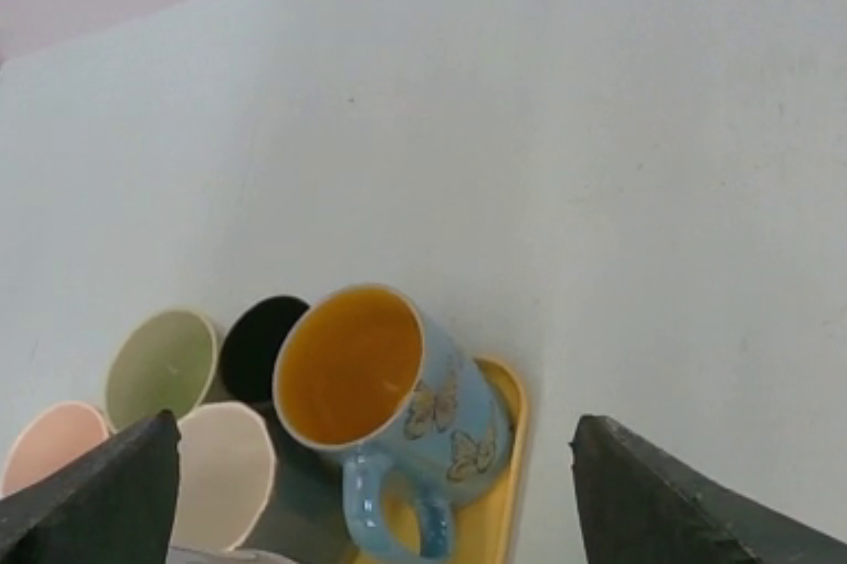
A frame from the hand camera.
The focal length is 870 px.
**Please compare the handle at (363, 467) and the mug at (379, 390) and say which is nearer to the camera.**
handle

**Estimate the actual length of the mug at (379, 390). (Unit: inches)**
5.0

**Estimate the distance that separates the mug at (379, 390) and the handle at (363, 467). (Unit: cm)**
9.8

